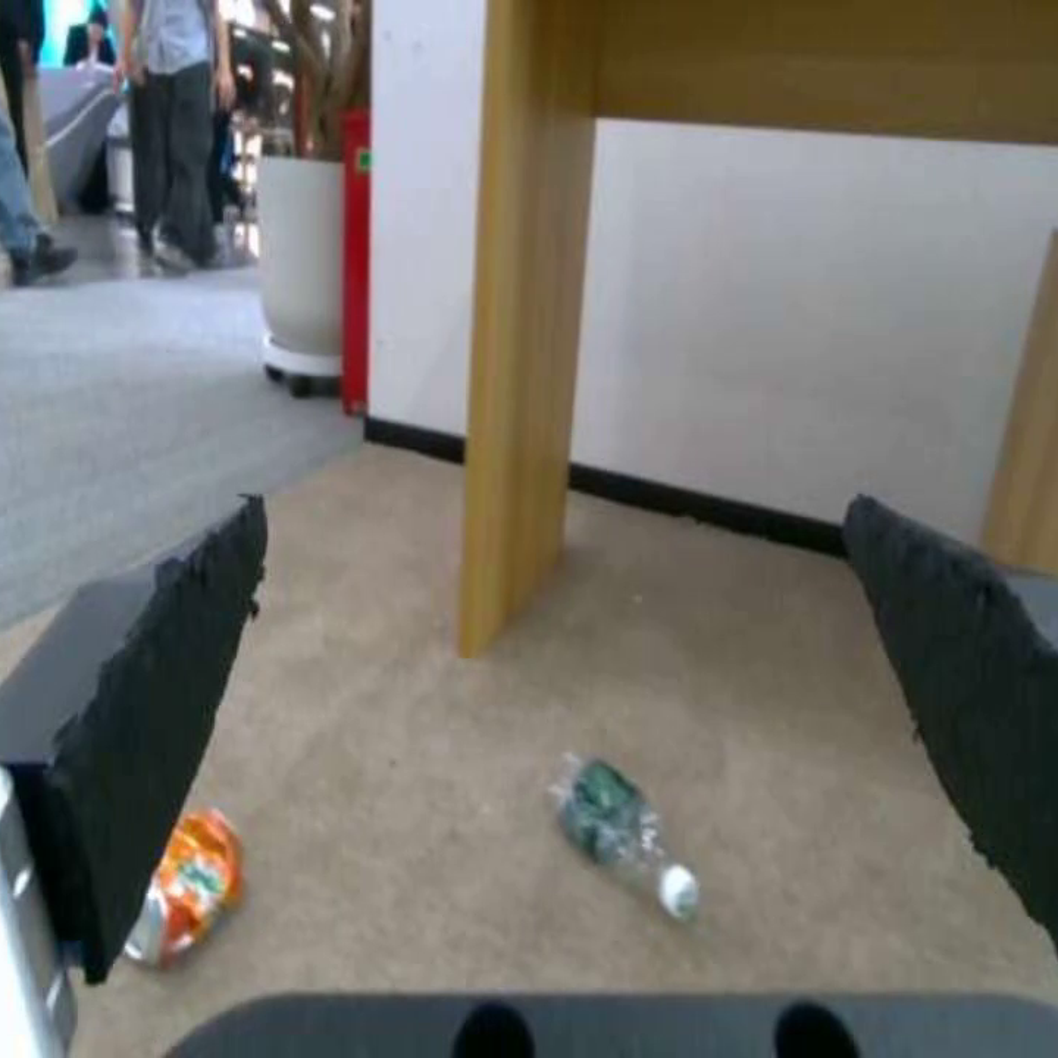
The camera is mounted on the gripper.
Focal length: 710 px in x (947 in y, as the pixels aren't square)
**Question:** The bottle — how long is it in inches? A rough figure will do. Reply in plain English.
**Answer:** Somewhere around 6 inches.

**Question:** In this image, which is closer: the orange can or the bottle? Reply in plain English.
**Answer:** The orange can is closer to the camera.

